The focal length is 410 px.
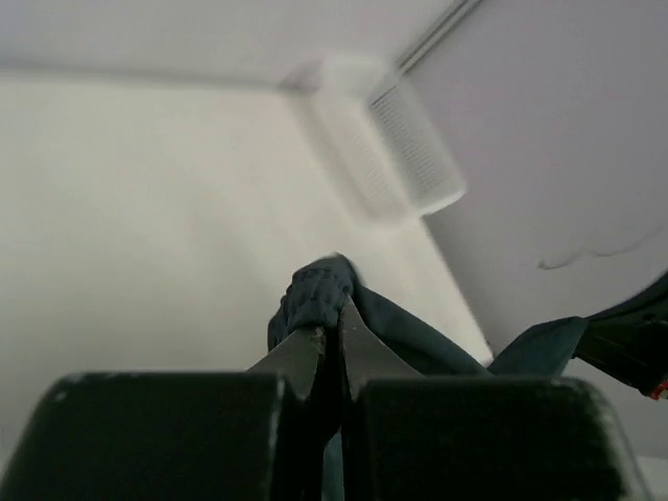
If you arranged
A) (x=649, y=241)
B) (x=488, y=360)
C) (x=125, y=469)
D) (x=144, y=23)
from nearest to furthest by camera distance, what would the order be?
(x=125, y=469) → (x=144, y=23) → (x=649, y=241) → (x=488, y=360)

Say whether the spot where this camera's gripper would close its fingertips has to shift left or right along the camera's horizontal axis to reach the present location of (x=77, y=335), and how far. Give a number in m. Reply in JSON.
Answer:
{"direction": "left", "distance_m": 0.269}

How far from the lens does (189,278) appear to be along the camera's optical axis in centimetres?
52.1

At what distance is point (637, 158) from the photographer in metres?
0.708

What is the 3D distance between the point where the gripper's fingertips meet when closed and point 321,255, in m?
0.537

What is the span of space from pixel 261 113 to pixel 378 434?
0.757m

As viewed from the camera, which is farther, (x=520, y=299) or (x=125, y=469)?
(x=520, y=299)

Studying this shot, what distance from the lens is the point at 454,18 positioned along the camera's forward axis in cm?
84.8

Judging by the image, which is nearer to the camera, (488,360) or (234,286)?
(234,286)

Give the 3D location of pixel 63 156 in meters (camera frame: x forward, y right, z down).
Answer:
(0.480, -0.328, -0.119)

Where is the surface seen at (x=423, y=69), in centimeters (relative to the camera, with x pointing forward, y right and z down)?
(94.6, 20.3, -43.6)

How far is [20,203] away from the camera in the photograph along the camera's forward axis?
43.3 cm

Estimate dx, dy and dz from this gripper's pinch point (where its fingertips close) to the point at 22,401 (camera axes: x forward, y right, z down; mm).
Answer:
(223, -290, 118)

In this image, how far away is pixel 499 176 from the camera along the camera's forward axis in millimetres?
879

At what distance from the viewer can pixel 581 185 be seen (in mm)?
776

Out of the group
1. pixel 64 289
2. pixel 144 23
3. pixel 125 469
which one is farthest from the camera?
pixel 144 23

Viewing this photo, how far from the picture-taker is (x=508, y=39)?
80.8 cm

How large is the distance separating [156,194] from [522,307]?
78.0cm

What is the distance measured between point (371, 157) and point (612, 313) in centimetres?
58.1

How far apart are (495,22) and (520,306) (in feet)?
1.985

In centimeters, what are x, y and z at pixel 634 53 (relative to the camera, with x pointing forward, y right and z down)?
(68.2, 50.7, -34.4)

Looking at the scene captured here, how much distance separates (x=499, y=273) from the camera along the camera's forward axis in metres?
0.927

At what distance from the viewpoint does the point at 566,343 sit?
361 millimetres

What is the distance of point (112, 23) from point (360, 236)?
494 mm

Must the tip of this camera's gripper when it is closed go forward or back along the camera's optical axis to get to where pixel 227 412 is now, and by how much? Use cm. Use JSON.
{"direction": "back", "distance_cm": 11.7}

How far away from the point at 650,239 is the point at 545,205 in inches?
7.46
